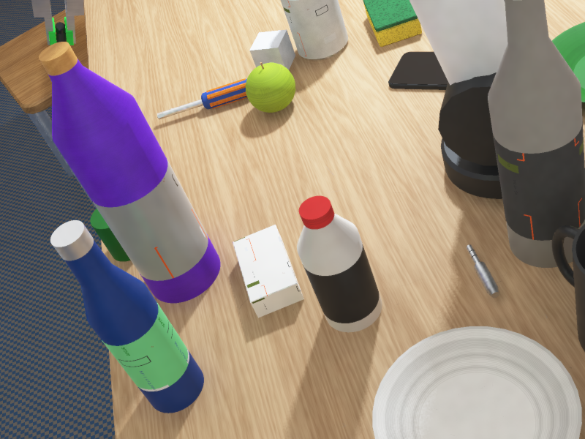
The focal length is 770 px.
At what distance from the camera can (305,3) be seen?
1.067 metres

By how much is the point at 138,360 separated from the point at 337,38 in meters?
0.608

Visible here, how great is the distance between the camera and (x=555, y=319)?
708 millimetres

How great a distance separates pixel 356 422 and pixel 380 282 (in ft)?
0.537

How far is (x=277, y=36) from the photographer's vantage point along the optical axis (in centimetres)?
112.9

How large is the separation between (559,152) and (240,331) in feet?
1.205

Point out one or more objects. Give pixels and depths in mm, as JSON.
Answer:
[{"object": "plug", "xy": [483, 274], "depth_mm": 754}, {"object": "screwdriver", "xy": [213, 98], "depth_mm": 1111}, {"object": "bottle", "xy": [129, 178], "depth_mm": 745}, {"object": "sponge", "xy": [392, 20], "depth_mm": 1093}]

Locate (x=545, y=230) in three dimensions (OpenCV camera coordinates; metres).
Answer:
(0.236, 0.010, 0.715)

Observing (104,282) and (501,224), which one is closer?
(104,282)

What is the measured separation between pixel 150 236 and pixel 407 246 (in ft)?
0.897

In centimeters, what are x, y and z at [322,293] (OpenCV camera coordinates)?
(2.9, 7.0, 73.2)

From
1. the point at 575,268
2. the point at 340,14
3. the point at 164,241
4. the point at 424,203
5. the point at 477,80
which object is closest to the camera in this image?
the point at 575,268

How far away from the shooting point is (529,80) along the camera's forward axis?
617 millimetres

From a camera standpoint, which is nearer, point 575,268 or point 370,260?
point 575,268

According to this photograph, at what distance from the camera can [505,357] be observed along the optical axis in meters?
0.681

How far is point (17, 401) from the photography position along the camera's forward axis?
1.816m

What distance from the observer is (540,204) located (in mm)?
693

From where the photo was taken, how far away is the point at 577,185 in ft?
2.257
